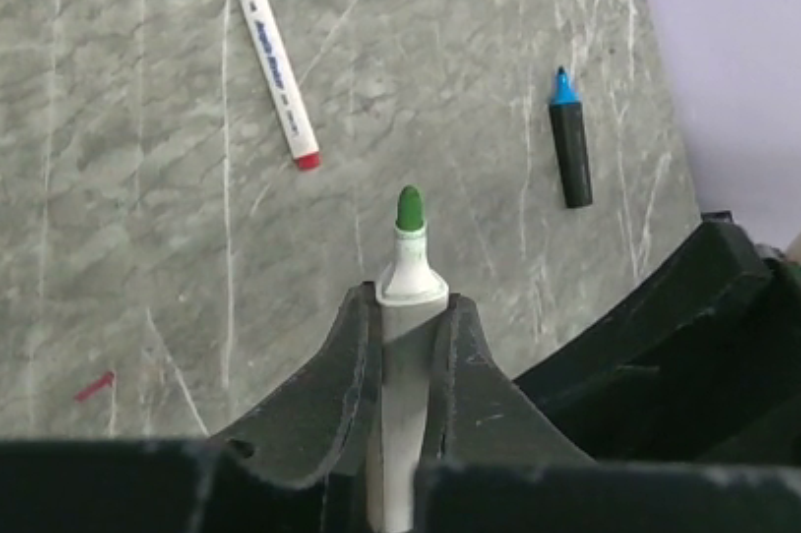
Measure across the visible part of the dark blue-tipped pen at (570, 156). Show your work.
True size ≈ 9.9 cm
Opposite edges: (560, 67), (577, 208)
Size in the image = sqrt((577 - 560)^2 + (208 - 67)^2) = 142 px
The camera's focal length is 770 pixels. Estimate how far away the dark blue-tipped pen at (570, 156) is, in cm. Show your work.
Depth = focal length * true size / size in the image = 770 * 9.9 / 142 = 53.7 cm
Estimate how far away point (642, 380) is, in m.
0.187
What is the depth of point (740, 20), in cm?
68.6
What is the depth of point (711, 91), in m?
0.724
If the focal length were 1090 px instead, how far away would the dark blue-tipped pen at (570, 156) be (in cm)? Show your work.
Depth = focal length * true size / size in the image = 1090 * 9.9 / 142 = 76.0 cm
